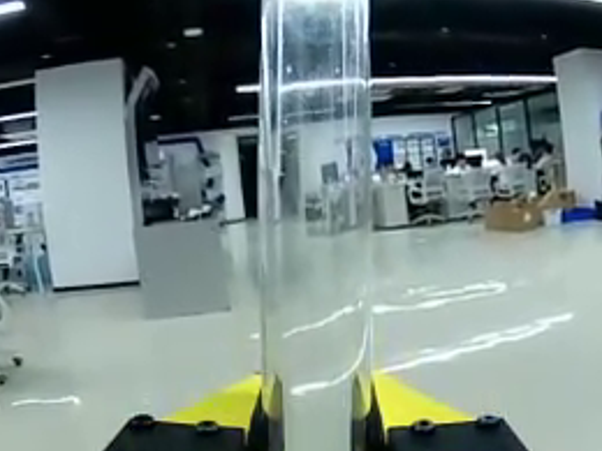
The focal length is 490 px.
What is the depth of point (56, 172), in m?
4.376
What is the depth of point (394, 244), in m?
5.552
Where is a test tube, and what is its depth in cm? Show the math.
Pixel: (318, 45)
Edge pixels: (262, 323), (369, 323)
Span in the image = 369 - 262 = 107 px
Real span: about 2.1 cm
Depth = focal length * real span / span in the image = 490 * 2.1 / 107 = 9.6 cm
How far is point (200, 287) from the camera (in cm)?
353.3
